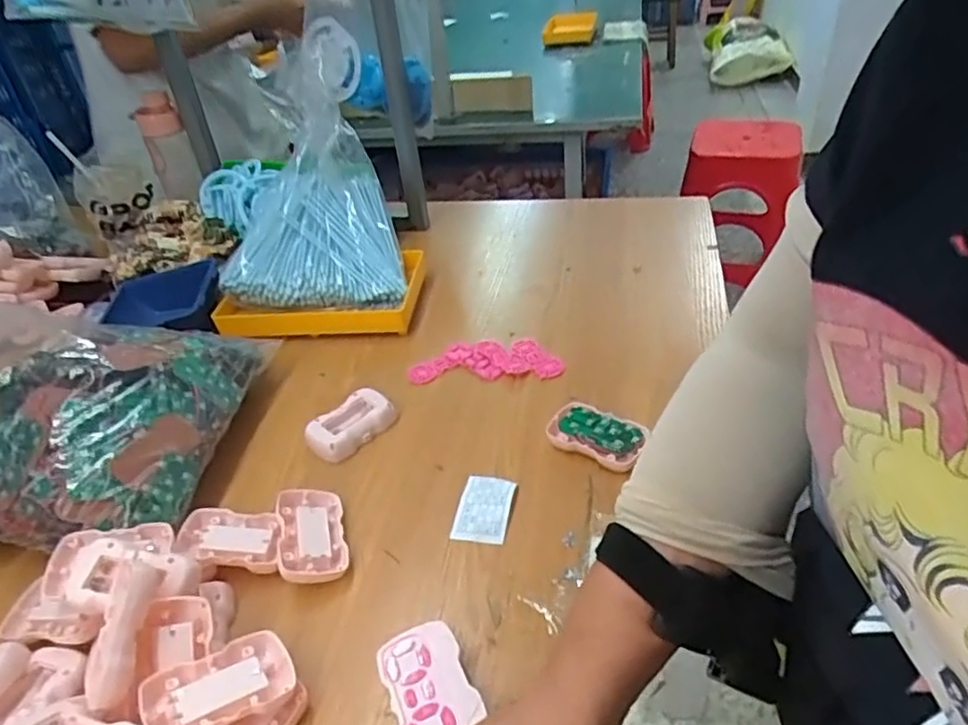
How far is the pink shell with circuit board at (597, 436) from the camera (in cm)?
61.8
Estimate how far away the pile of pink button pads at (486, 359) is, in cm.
74.0
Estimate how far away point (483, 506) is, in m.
0.56
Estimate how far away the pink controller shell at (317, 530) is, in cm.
55.0
